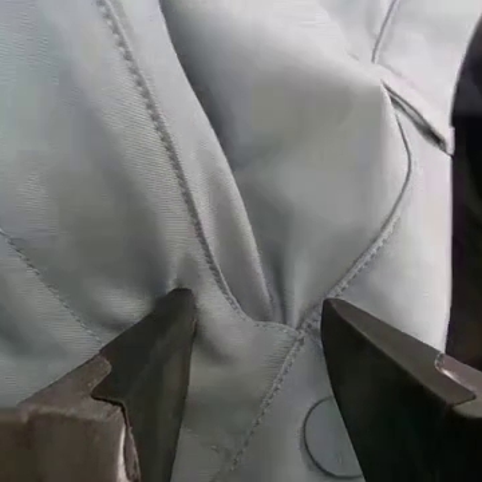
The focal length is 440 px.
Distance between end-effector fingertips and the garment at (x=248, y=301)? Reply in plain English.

It measures 0.006 metres.

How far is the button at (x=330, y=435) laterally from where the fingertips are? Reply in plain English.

0.019 metres to the right, roughly.

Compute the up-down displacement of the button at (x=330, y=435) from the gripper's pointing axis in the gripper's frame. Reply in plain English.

The button at (x=330, y=435) is 0.026 metres down.

